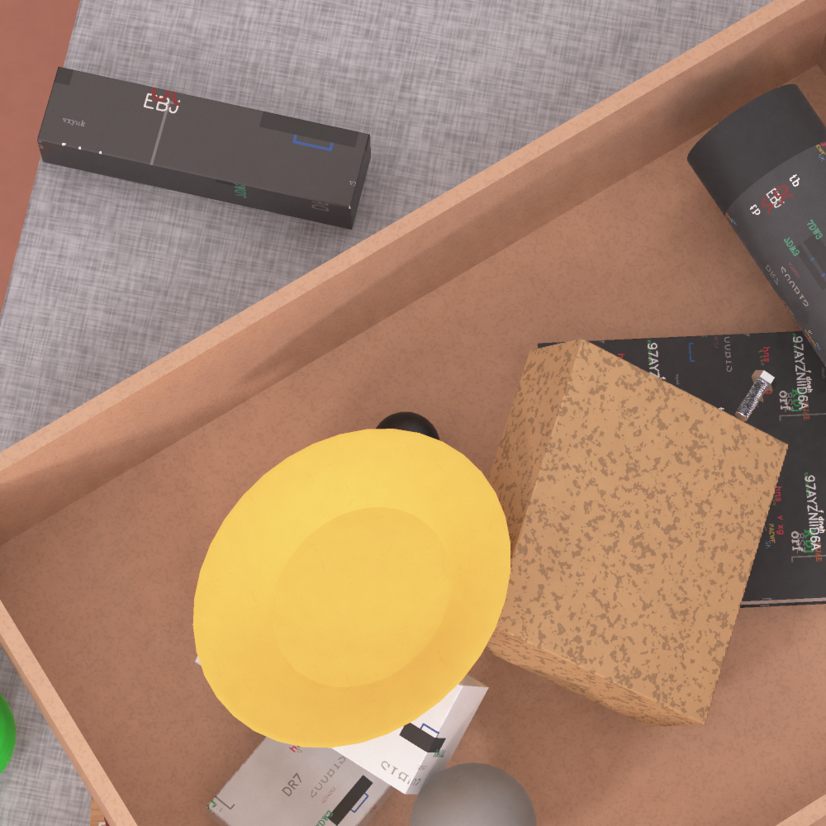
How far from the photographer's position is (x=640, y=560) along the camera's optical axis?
1847mm

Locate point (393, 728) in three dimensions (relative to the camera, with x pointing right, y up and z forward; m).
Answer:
(-0.010, -0.163, 1.770)

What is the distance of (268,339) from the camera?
190.6cm

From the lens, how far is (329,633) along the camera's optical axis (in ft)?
6.003

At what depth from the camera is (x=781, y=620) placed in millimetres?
1936

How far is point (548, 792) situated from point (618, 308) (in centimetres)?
29.0

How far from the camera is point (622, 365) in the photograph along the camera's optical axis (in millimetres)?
1854

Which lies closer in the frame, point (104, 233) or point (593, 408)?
point (593, 408)

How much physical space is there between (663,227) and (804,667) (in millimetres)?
275

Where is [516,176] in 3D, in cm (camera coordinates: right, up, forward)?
(5.8, 13.2, 190.7)

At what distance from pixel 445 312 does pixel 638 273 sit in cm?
11.5

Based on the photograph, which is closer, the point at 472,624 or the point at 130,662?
the point at 472,624

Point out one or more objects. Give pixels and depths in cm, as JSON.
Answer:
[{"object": "box", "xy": [298, 790], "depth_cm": 188.0}]

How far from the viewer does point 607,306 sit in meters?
1.995

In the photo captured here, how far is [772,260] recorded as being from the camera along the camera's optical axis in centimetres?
192.4

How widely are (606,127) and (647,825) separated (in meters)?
0.390

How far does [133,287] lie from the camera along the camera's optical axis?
2003 mm
